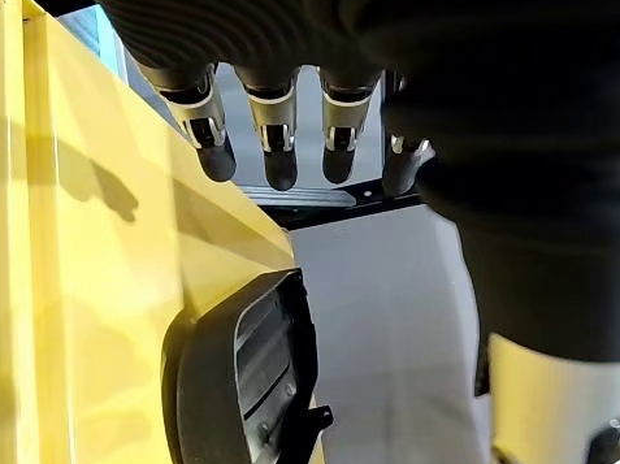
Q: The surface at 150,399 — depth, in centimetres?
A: Roughly 19.2cm from the viewpoint.
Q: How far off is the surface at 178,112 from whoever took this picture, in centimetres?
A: Looks like 13.6cm.
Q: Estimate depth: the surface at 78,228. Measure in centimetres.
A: About 16.6cm from the camera.
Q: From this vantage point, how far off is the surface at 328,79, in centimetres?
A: Approximately 14.2cm.
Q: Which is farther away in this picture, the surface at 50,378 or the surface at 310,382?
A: The surface at 310,382 is deeper.
